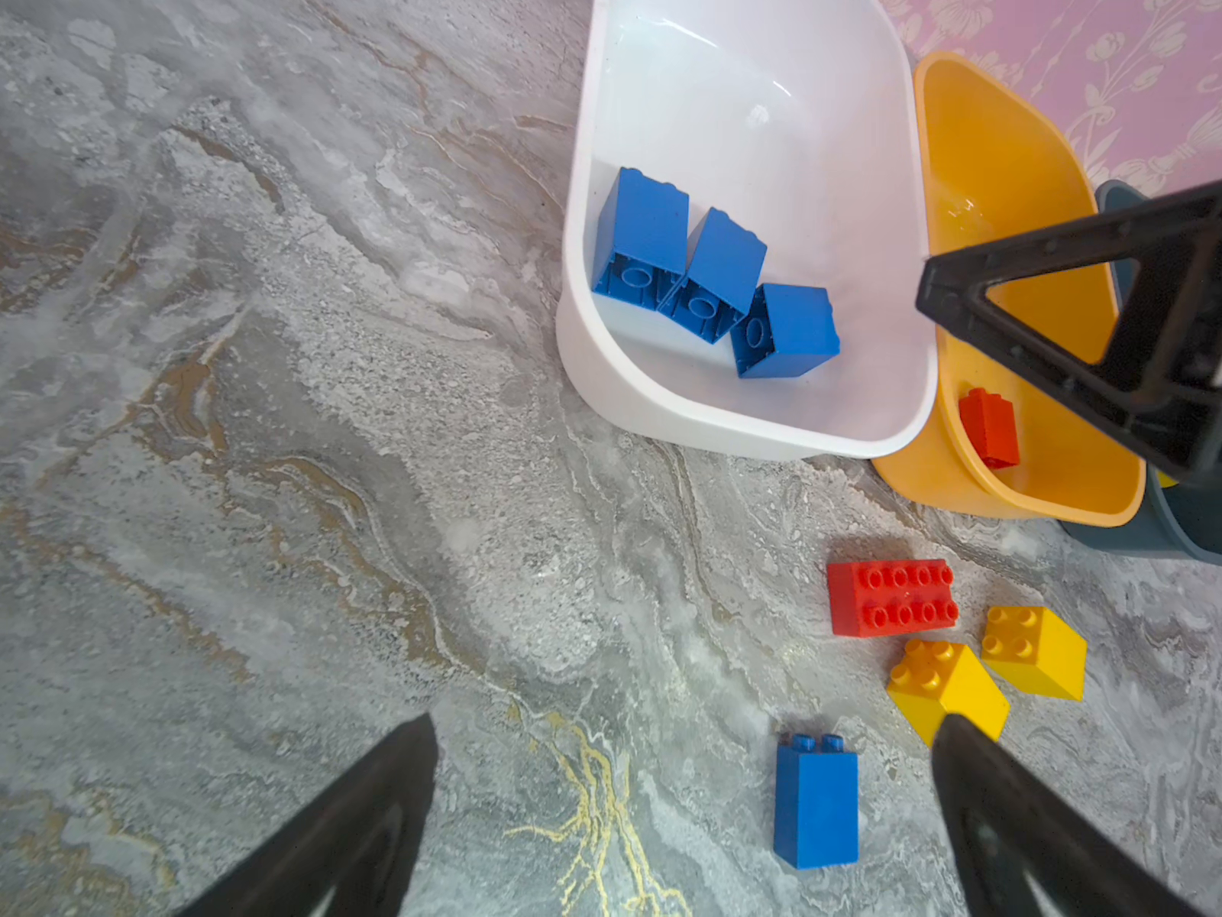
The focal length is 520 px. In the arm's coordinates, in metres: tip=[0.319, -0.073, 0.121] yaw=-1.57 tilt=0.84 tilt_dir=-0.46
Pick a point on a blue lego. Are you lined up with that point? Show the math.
Blue lego: at (818, 796)
Spot straight below the gripper: (545, 676)
Gap right in the image ~ 0.110 m
Gap up in the image ~ -0.048 m
Image right, in the arm's axes = (cos(yaw), sin(yaw)) = (cos(-1.57), sin(-1.57)) = (0.001, -1.000)
Image up, in the arm's axes = (-sin(yaw), cos(yaw)) = (1.000, 0.001)
Move = gap right * image right + gap up * image up = 0.110 * (0.001, -1.000) + (-0.048) * (1.000, 0.001) = (-0.048, -0.110) m
New position = tip + move = (0.319, -0.073) + (-0.048, -0.110) = (0.271, -0.183) m
Length of the move = sqrt((-0.048)**2 + (-0.110)**2) = 0.120 m
Lined up (within 0.02 m)? 0.120 >= 0.02, so no
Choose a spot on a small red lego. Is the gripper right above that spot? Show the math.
Small red lego: at (990, 429)
Spot straight below the gripper: (545, 676)
Gap right in the image ~ 0.251 m
Gap up in the image ~ 0.116 m
Image right, in the arm's axes = (cos(yaw), sin(yaw)) = (cos(-1.57), sin(-1.57)) = (0.001, -1.000)
Image up, in the arm's axes = (-sin(yaw), cos(yaw)) = (1.000, 0.001)
Move = gap right * image right + gap up * image up = 0.251 * (0.001, -1.000) + 0.116 * (1.000, 0.001) = (0.116, -0.251) m
New position = tip + move = (0.319, -0.073) + (0.116, -0.251) = (0.435, -0.324) m
Length of the move = sqrt(0.116**2 + (-0.251)**2) = 0.277 m
Lined up (within 0.02 m)? 0.277 >= 0.02, so no
